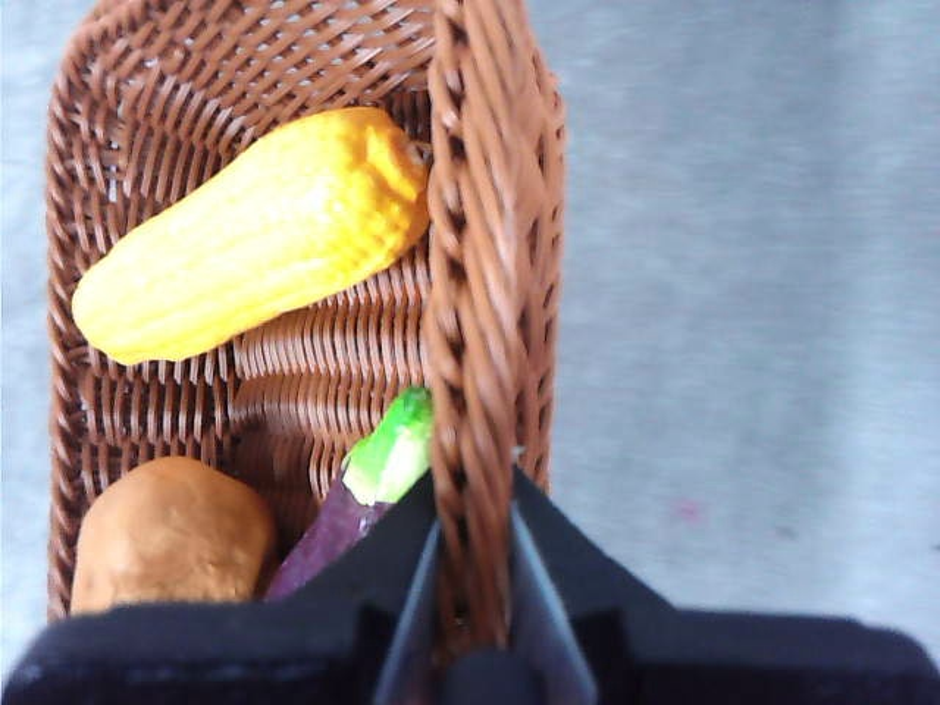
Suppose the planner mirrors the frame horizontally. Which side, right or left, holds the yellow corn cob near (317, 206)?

right

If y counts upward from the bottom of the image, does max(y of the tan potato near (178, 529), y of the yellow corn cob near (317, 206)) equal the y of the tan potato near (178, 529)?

no

